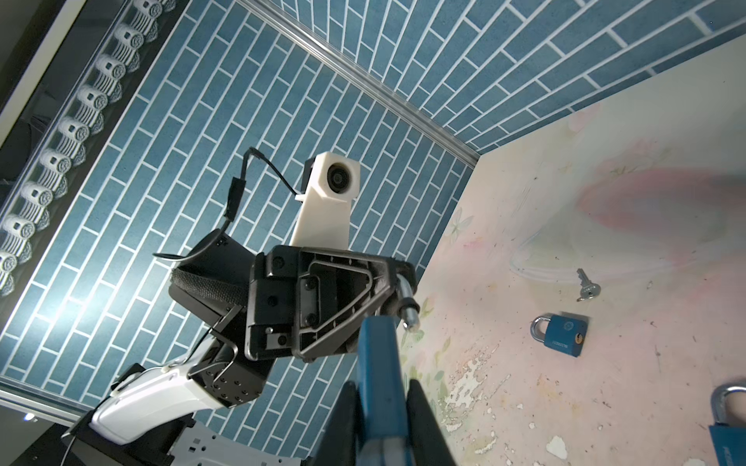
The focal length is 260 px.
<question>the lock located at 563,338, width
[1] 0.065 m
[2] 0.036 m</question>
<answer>2</answer>
